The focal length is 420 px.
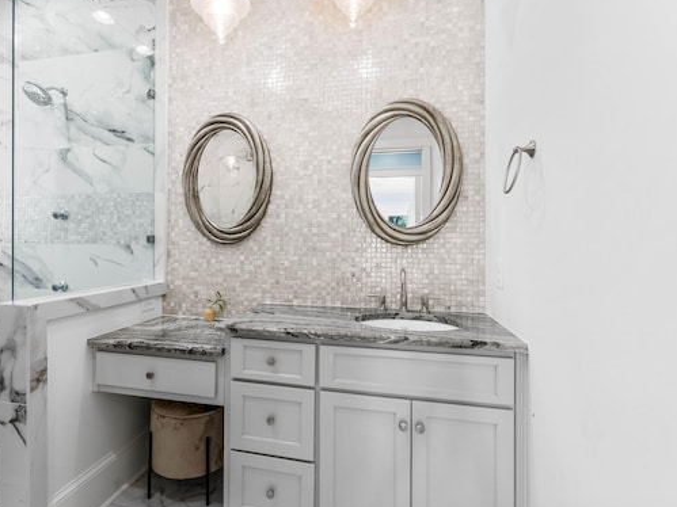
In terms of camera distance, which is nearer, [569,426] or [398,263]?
[569,426]

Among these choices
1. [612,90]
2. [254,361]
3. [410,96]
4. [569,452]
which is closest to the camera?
[612,90]

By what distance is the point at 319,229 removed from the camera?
222 centimetres

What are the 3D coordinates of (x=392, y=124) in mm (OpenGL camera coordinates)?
(269, 658, -2138)

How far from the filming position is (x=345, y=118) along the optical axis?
218cm

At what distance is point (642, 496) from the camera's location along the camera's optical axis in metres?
0.75

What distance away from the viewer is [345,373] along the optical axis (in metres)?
1.58

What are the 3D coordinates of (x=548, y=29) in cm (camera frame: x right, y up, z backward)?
(58, 62, -120)

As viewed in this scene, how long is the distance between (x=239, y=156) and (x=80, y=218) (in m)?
0.87

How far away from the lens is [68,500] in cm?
165

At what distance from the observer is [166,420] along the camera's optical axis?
6.10 ft

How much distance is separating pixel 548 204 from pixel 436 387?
0.73 meters

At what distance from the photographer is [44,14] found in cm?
173

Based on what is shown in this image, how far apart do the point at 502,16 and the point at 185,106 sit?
1.67m

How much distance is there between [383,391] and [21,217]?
1641 millimetres

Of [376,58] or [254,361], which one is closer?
[254,361]

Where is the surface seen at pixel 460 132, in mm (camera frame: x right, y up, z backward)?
(595, 599, -2103)

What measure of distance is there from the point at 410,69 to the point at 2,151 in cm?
271

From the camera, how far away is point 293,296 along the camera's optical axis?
7.37 ft

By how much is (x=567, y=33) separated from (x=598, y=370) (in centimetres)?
80

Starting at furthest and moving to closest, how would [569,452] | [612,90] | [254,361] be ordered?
1. [254,361]
2. [569,452]
3. [612,90]

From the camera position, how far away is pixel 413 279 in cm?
214

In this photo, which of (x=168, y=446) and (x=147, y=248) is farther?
(x=147, y=248)
